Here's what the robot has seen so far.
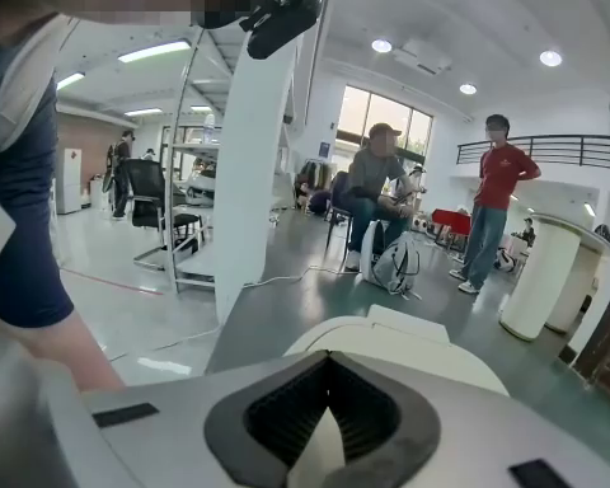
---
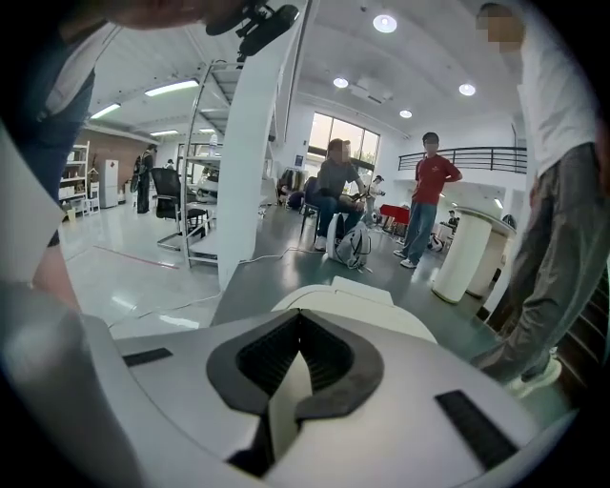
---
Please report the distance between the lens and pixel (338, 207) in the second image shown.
Approximately 1475 mm.

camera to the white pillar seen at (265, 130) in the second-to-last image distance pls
About 837 mm.

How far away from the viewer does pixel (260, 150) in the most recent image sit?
787 mm or so.

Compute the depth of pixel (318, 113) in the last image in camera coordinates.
The camera is 5368 mm from pixel (318, 113) in the last image.

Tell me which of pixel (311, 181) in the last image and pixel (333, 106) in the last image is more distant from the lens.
Pixel (333, 106) in the last image, I'd say.

